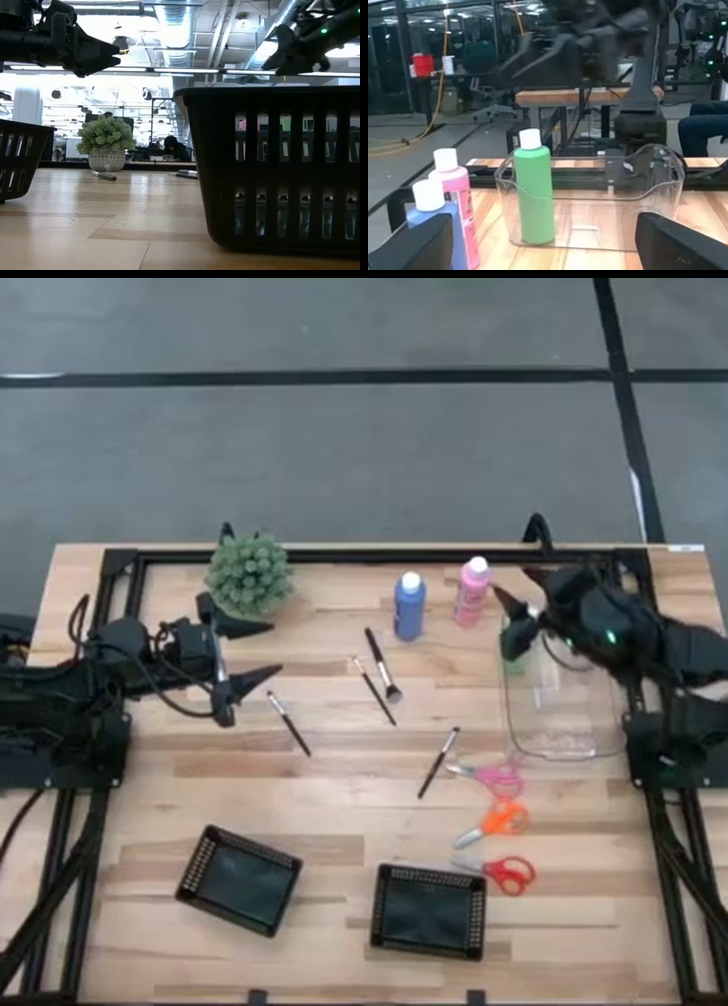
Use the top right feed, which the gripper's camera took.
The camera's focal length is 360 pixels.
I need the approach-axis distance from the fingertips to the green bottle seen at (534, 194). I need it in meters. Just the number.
0.347
